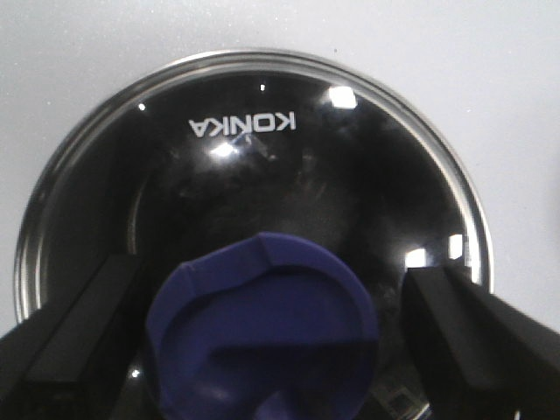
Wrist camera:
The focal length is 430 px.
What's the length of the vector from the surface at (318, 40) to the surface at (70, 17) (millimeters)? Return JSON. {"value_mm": 133}
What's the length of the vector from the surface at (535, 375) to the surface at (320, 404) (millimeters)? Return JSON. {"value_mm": 55}
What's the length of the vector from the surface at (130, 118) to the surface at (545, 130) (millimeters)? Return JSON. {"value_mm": 223}
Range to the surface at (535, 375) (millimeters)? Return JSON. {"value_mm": 73}
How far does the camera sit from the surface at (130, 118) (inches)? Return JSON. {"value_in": 6.2}
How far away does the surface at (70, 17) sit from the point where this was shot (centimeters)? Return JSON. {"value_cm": 23.1}
